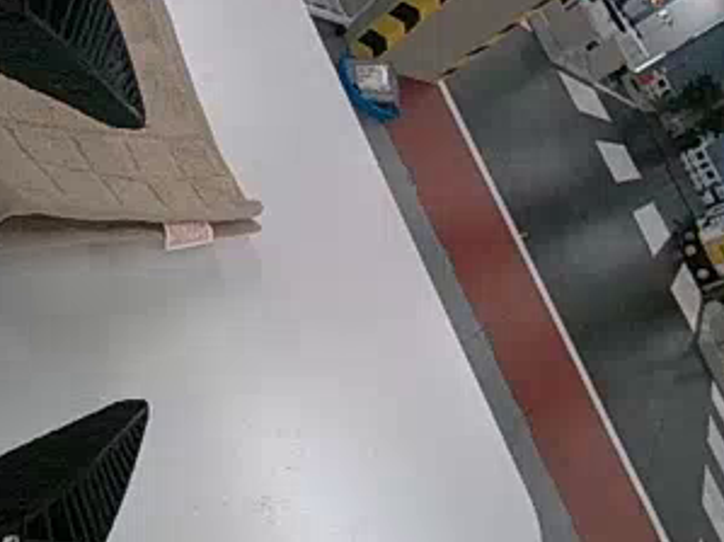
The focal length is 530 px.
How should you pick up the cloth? Pinch a folded edge gently and lift slowly.
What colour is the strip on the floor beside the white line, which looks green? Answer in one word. Red
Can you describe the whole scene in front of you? A beige quilted cloth lies on a smooth white surface, with two black ribbed gripper fingers at the left edge. Beyond the surface is a grey floor with a red strip, a white line and white dashes. Black-and-yellow striped markings and assorted equipment are visible in the background.
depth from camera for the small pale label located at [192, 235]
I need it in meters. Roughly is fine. 0.3 m
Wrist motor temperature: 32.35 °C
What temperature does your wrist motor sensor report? 32.35 °C
